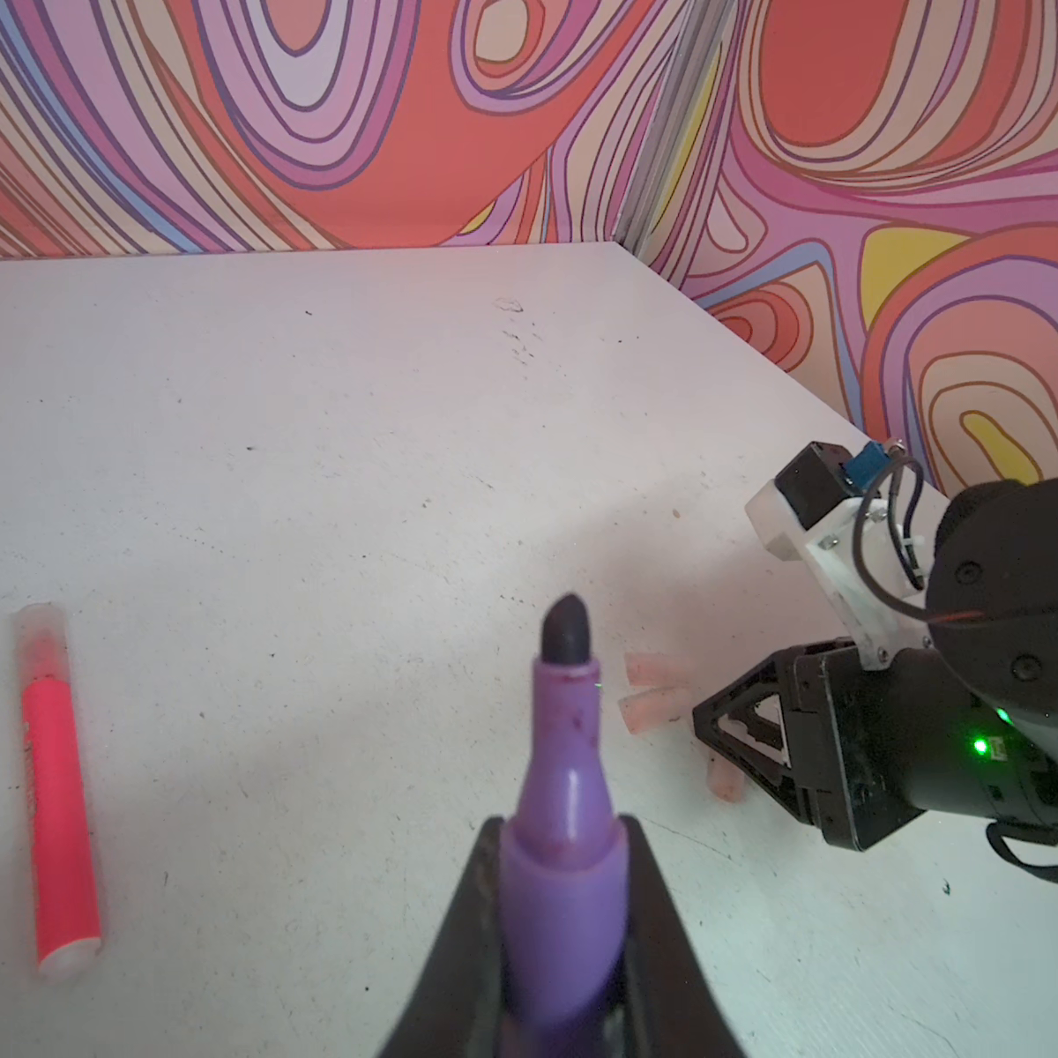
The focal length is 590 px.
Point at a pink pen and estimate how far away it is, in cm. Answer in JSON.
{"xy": [69, 916], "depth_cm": 18.6}
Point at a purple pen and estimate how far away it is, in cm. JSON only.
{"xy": [562, 835], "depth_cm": 6.2}
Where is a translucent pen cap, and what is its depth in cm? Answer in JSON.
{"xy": [40, 622], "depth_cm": 24.7}
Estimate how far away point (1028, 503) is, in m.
0.156
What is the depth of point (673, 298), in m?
0.727
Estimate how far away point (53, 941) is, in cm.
18.2
